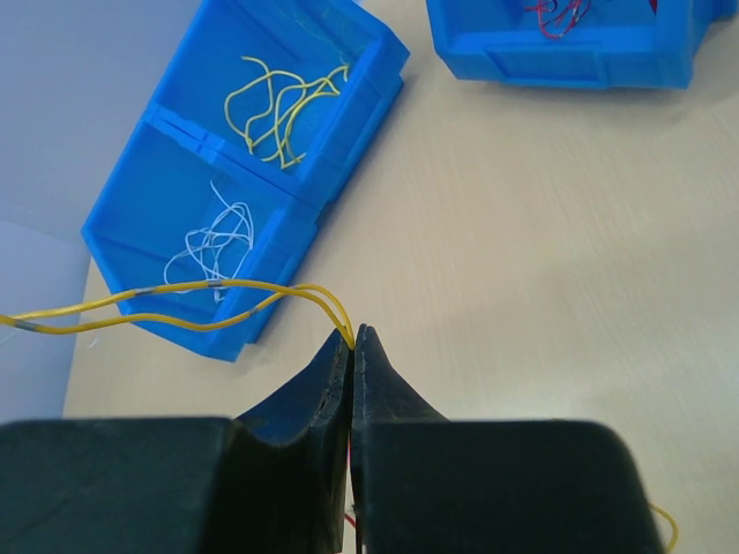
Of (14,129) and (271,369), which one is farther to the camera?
(14,129)

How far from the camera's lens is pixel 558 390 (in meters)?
0.249

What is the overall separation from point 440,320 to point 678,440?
146 millimetres

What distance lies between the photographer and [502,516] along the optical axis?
1.17 inches

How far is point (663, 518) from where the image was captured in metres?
0.205

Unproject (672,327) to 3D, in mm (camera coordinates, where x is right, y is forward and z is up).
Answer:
(150, 225, -23)

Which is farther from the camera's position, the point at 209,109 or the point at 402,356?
the point at 209,109

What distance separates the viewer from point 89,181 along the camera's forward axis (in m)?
0.694

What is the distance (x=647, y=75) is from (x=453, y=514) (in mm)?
277

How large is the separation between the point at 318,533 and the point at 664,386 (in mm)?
216

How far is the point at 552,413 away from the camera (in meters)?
0.247

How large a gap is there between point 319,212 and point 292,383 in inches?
11.81

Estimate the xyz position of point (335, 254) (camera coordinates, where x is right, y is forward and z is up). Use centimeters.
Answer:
(-3.1, 39.3, 2.2)

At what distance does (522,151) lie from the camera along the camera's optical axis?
12.15 inches

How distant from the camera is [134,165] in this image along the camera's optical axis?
19.06 inches

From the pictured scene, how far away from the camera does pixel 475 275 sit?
0.303m

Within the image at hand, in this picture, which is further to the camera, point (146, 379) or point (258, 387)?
point (146, 379)
